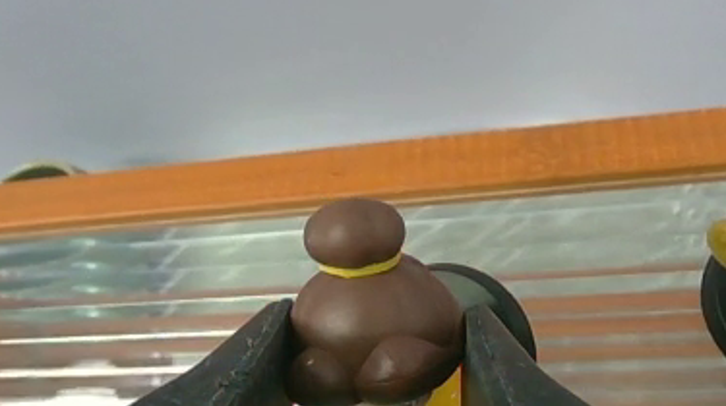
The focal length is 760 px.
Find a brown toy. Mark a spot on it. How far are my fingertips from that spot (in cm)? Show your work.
Where the fingertips would meet: at (376, 323), depth ~ 14.9 cm
Brown toy: at (378, 319), depth ~ 13.3 cm
Forward = object depth - fingertip depth = 13.3 - 14.9 = -1.6 cm
Right of the fingertips ~ 0.1 cm
Down from the fingertips ~ -0.2 cm
Distance = sqrt(forward**2 + right**2 + down**2) = sqrt((-1.6)**2 + 0.1**2 + (-0.2)**2) = 1.6 cm
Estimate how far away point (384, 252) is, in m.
0.135
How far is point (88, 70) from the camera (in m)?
0.486
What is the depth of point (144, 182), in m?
0.237
